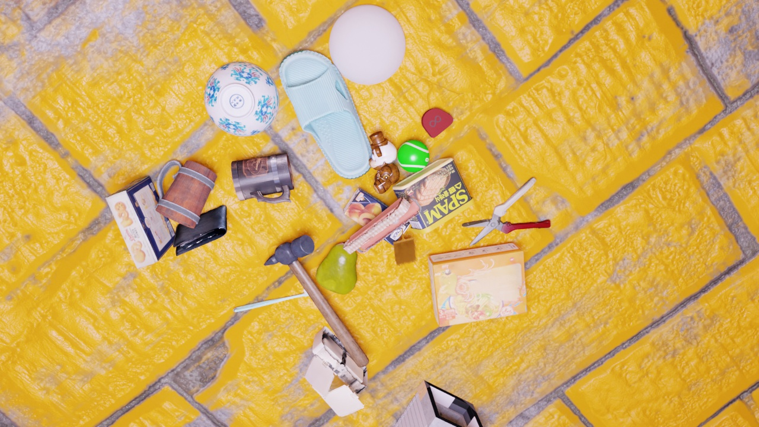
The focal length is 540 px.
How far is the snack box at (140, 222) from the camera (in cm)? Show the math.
Edges: (127, 187), (159, 259)
Real size parallel to the image plane ~ 15.1 cm
Size in pixels = sqrt((159 - 127)**2 + (259 - 187)**2) = 79 px
Depth = focal length * real size / size in pixels = 540 * 15.1 / 79 = 103.2 cm
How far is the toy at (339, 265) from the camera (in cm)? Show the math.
Edges: (339, 243), (339, 294)
Real size parallel to the image plane ~ 10.8 cm
Size in pixels = 294 - 243 = 51 px
Depth = focal length * real size / size in pixels = 540 * 10.8 / 51 = 114.4 cm
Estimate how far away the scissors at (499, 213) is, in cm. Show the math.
Edges: (472, 245), (547, 219)
Real size parallel to the image plane ~ 17.2 cm
Size in pixels = sqrt((547 - 472)**2 + (245 - 219)**2) = 79 px
Depth = focal length * real size / size in pixels = 540 * 17.2 / 79 = 117.6 cm
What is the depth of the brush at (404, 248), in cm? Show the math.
Edges: (401, 234), (401, 264)
Real size parallel to the image plane ~ 6.2 cm
Size in pixels = 264 - 234 = 30 px
Depth = focal length * real size / size in pixels = 540 * 6.2 / 30 = 111.6 cm
